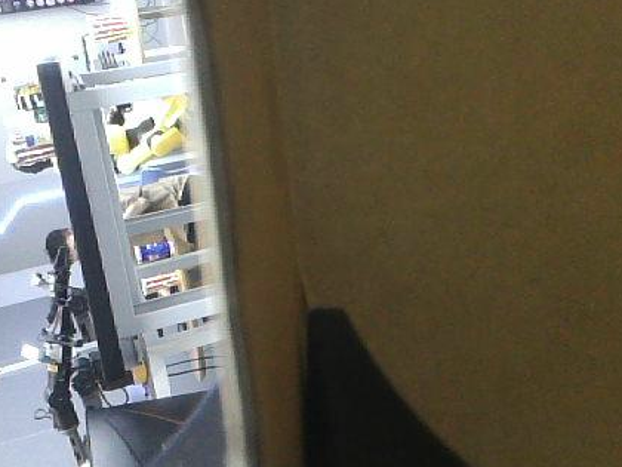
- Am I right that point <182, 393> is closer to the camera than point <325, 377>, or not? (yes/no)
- No
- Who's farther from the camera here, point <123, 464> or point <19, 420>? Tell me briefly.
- Point <19, 420>, it's more distant.
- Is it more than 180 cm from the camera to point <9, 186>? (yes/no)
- Yes
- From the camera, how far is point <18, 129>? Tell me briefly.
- Depth: 309 cm.
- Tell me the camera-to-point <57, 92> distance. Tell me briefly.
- Point <57, 92> sits about 167 cm away.
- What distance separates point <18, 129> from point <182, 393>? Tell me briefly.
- Estimated: 172 cm.
